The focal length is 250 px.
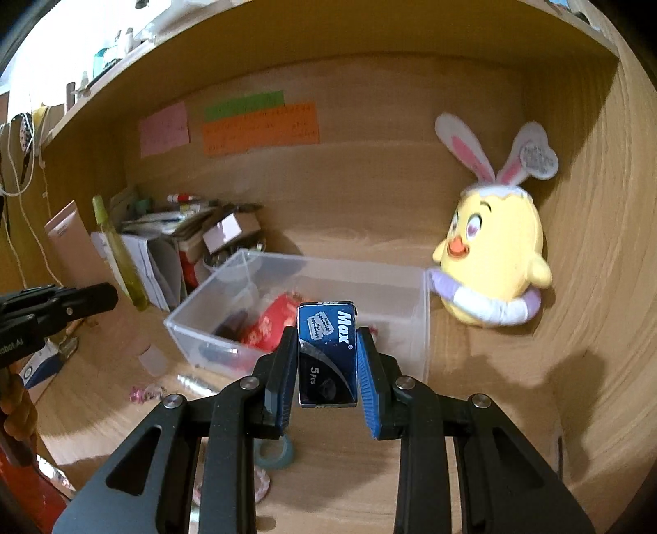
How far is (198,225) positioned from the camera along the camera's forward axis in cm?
36.9

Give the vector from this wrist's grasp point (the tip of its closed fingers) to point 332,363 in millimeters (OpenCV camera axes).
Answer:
(3, 4, -21)

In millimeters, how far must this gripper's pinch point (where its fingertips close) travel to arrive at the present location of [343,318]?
22

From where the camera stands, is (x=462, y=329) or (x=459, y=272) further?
(x=462, y=329)

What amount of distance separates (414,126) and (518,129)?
16.5 centimetres

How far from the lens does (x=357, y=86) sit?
280mm

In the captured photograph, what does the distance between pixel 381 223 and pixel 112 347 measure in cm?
48.4

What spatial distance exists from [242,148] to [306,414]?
38.6 cm

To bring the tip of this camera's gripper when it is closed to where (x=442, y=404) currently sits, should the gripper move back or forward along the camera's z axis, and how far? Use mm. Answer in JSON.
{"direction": "back", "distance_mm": 61}

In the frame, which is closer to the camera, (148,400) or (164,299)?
(148,400)

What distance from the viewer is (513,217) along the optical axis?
20.8cm

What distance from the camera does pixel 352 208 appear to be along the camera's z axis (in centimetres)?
38.3

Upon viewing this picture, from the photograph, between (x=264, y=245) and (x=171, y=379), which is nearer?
(x=171, y=379)

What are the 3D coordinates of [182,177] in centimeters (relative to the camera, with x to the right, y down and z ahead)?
(-27.1, -18.3, 40.9)

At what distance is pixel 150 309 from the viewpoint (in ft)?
1.217

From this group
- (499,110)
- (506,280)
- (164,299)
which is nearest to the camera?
(506,280)

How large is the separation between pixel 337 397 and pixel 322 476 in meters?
0.129

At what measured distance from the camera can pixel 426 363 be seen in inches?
6.82

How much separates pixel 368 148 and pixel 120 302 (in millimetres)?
534

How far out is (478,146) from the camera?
0.251 metres

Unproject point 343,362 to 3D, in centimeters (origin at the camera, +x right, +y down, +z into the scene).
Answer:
(0.9, 4.0, 10.9)

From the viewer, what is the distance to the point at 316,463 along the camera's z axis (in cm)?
17.5

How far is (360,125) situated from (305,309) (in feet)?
0.992

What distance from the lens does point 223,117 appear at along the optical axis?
0.337 meters

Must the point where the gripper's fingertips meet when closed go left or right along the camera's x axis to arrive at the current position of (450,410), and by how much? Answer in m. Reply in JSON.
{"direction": "right", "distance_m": 0.039}

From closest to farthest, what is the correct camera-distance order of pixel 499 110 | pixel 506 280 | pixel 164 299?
1. pixel 506 280
2. pixel 499 110
3. pixel 164 299

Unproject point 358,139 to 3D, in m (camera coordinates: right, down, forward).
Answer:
(0.049, -0.190, 0.325)
